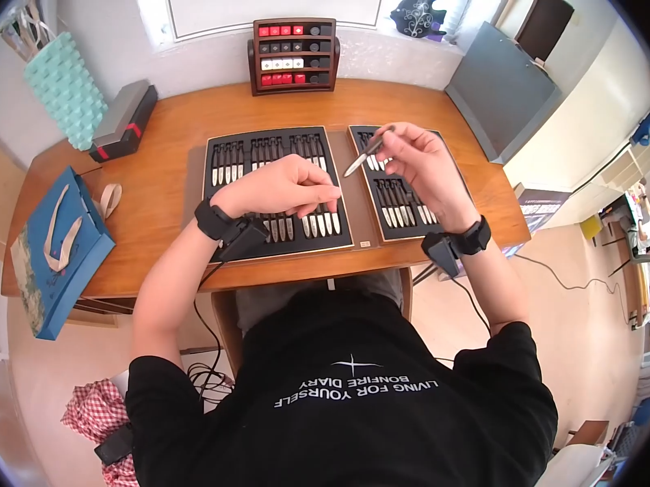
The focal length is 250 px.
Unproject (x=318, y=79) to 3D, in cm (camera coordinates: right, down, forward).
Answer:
(-0.8, -34.8, 44.8)

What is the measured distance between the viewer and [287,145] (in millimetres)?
419

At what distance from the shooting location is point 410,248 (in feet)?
1.275

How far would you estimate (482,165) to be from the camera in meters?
0.507

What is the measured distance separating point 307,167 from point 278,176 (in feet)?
0.125

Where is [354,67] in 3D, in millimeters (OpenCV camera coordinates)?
(84, -453, 527)

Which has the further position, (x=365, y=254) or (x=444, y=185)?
(x=365, y=254)

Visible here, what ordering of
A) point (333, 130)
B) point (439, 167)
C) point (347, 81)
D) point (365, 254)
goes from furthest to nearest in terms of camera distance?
point (347, 81) → point (333, 130) → point (365, 254) → point (439, 167)

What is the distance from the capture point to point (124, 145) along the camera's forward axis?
360 millimetres

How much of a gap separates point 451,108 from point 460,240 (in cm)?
51.0

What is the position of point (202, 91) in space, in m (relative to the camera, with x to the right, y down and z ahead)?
(-0.296, -0.378, 0.480)

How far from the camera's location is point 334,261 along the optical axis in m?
0.375

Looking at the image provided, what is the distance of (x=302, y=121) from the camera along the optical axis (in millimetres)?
475

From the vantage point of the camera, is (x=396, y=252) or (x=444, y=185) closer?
(x=444, y=185)

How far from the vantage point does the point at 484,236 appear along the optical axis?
26.4 centimetres

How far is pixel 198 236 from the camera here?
26.3 cm

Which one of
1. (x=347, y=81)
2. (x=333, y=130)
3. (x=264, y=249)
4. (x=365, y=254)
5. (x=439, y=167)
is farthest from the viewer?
(x=347, y=81)

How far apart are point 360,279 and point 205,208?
0.368 metres

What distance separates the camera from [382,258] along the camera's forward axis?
15.11 inches

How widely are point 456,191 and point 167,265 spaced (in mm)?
350

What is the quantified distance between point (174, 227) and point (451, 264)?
42.9 centimetres

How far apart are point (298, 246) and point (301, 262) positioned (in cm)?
2.7

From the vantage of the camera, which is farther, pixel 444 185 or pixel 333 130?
pixel 333 130
